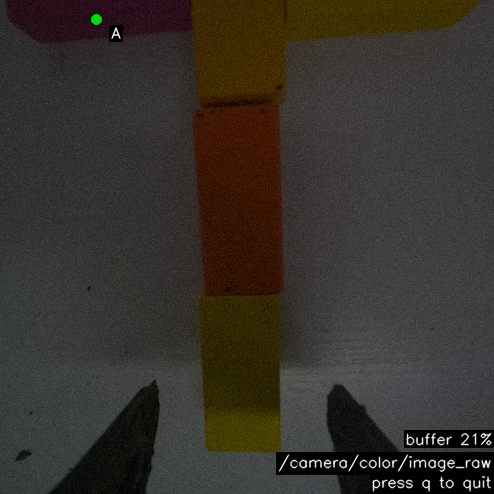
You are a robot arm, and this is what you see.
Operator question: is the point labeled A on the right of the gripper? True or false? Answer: false
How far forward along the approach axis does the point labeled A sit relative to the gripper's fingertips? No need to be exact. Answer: around 5 cm
